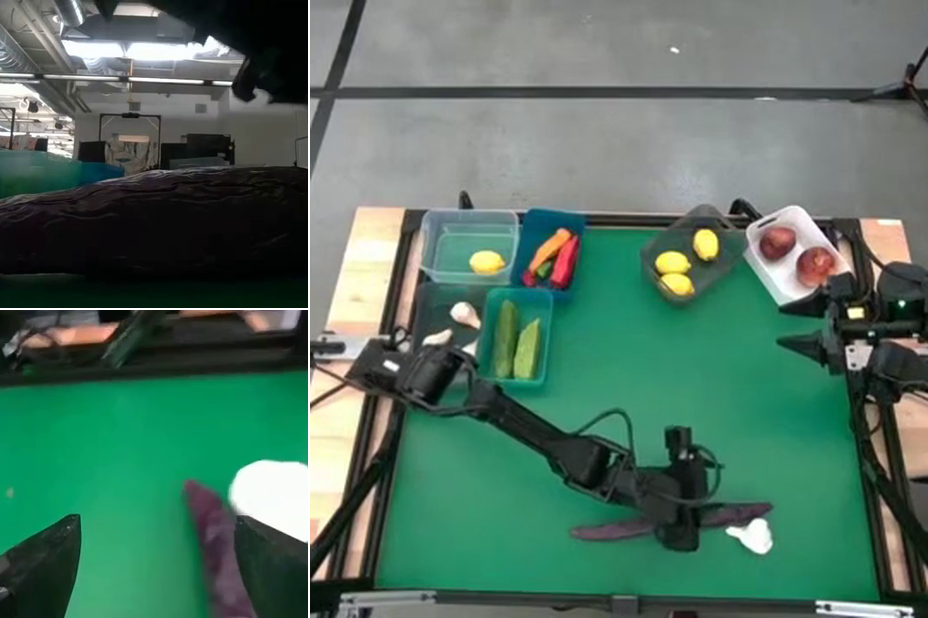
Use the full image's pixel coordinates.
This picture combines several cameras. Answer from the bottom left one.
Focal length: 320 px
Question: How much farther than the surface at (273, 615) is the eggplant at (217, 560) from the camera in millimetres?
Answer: 99 millimetres

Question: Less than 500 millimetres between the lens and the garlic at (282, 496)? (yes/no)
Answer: yes

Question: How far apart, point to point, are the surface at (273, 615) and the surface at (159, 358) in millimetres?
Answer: 344 millimetres

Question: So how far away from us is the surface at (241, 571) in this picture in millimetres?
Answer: 100 millimetres

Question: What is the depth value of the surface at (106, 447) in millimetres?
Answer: 290 millimetres

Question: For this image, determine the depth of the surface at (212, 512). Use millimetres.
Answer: 203 millimetres

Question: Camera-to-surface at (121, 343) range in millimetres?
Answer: 339 millimetres

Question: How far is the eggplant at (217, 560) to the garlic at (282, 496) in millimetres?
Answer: 53 millimetres

